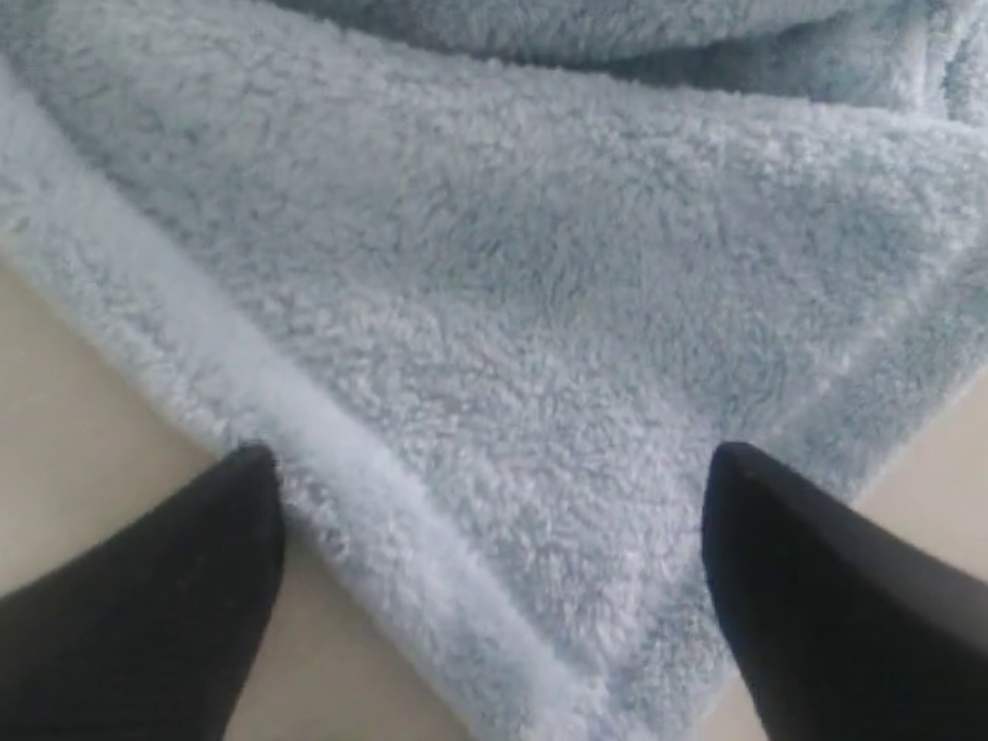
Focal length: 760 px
where's the towel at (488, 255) from the tool tip, lateral vertical and depth
a: left by 2 millimeters, down by 38 millimeters, forward by 31 millimeters b: left by 2 millimeters, up by 38 millimeters, forward by 31 millimeters
b

